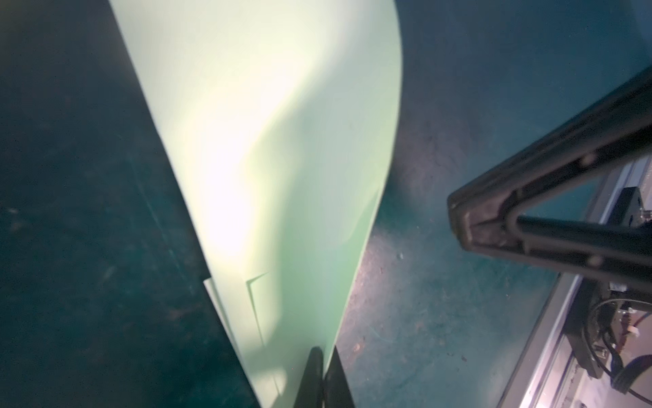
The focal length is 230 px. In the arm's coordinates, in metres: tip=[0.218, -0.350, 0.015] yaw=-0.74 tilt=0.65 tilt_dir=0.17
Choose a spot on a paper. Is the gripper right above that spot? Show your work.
Paper: at (270, 82)
Where the gripper would land: (316, 341)
Error right in the picture ≈ -0.022 m
Error up in the picture ≈ 0.094 m
Picture right, in the arm's axes = (cos(yaw), sin(yaw)) = (cos(-0.74), sin(-0.74)) = (0.738, -0.674)
Picture up, in the arm's axes = (-sin(yaw), cos(yaw)) = (0.674, 0.738)
Move = error right × picture right + error up × picture up = -0.022 × (0.738, -0.674) + 0.094 × (0.674, 0.738) = (0.047, 0.084) m
Target = tip + move = (0.218, -0.350) + (0.047, 0.084) = (0.265, -0.266) m
Distance to move = √(0.047² + 0.084²) = 0.096 m
Lined up (within 0.02 m)? 0.096 ≥ 0.02, so no
